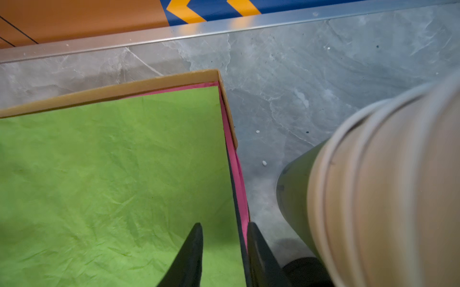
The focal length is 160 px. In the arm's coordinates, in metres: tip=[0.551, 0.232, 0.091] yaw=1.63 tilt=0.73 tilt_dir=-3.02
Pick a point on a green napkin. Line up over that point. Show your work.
Green napkin: pixel (115, 171)
Where the gripper would land: (228, 221)
Offset right in the picture: about -0.092 m
Offset up in the picture: about 0.035 m
Picture right, in the arm's axes = (cos(yaw), sin(yaw)) = (cos(1.63), sin(1.63)) = (-0.059, 0.998)
Picture up, in the arm's axes = (-sin(yaw), cos(yaw)) = (-0.998, -0.059)
Move = offset right * picture right + offset up * picture up = -0.092 * (-0.059, 0.998) + 0.035 * (-0.998, -0.059) = (-0.030, -0.094) m
Goal = tip + move = (0.551, 0.232) + (-0.030, -0.094) = (0.521, 0.138) m
Distance to move = sqrt((-0.030)^2 + (-0.094)^2) = 0.099 m
Lined up before the move (within 0.02 m)? 0.099 >= 0.02, so no
